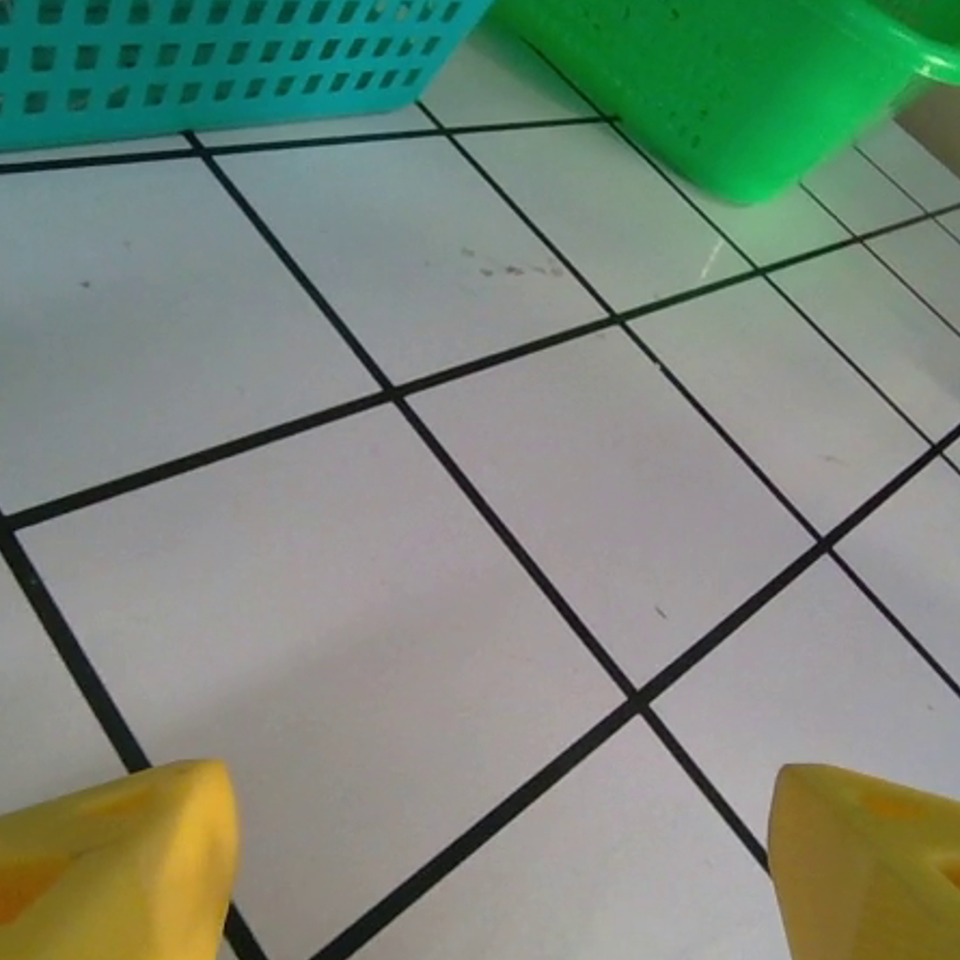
**Question:** If this photo were flipped top-to-bottom, on which side of centre would the green basket at (743, 76) be: left or right?
**Answer:** right

**Question:** Suppose a fan blew on the green basket at (743, 76) from the side that faces away from the centre of the picture. Which way would it get pushed, left or right?
**Answer:** left

